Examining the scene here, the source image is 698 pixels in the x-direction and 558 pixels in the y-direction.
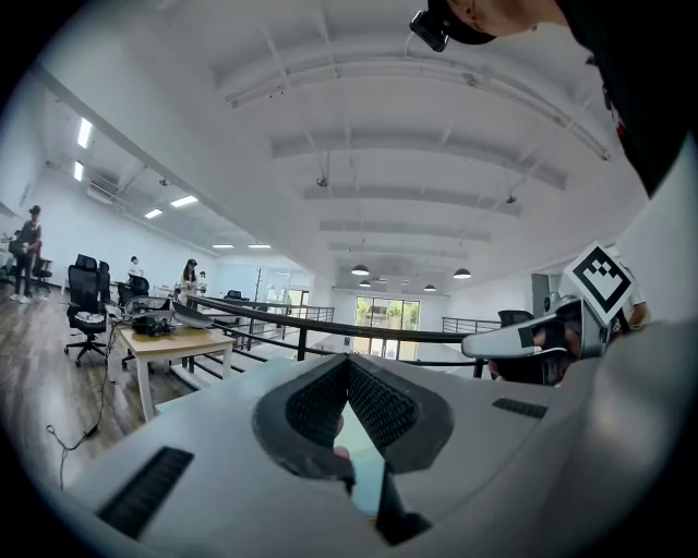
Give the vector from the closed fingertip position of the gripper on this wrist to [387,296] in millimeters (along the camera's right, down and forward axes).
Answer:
(1862, 910, 6915)

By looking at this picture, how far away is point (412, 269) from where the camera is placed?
7.042 meters

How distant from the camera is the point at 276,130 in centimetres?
202.6

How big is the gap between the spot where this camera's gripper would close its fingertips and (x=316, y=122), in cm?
300.6

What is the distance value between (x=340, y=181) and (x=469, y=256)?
18.428 ft

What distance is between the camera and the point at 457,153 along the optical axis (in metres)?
1.919

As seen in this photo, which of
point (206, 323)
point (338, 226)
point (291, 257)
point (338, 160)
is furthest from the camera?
point (338, 226)

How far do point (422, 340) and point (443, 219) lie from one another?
4.291 meters

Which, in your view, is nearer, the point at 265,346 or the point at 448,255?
the point at 265,346

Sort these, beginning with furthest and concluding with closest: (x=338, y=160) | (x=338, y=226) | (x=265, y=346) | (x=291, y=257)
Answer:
(x=338, y=226)
(x=291, y=257)
(x=265, y=346)
(x=338, y=160)

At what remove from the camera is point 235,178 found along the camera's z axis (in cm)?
185.2

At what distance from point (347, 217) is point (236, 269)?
439.1 centimetres

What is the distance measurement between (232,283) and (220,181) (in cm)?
460.7

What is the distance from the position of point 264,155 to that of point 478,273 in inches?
279.65

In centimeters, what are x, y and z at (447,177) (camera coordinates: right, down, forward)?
(211.8, -202.3, 278.1)

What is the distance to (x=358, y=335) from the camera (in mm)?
1192

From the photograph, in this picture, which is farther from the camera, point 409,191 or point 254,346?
point 409,191

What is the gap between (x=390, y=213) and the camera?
14.101ft

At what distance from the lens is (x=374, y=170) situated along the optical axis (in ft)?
9.769

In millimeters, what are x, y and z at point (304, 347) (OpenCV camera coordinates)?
(-317, 574, 1226)

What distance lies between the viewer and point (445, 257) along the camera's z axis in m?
5.806

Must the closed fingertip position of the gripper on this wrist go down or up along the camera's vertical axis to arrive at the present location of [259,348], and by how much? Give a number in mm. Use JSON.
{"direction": "down", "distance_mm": 1446}

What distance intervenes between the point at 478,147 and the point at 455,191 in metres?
1.328

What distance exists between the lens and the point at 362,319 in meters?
7.030

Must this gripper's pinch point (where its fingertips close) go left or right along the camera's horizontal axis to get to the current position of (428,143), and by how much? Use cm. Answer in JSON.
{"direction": "right", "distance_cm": 128.2}

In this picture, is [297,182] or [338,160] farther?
[297,182]

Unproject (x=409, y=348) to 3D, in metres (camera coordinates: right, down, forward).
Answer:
(3.277, 3.726, 7.641)
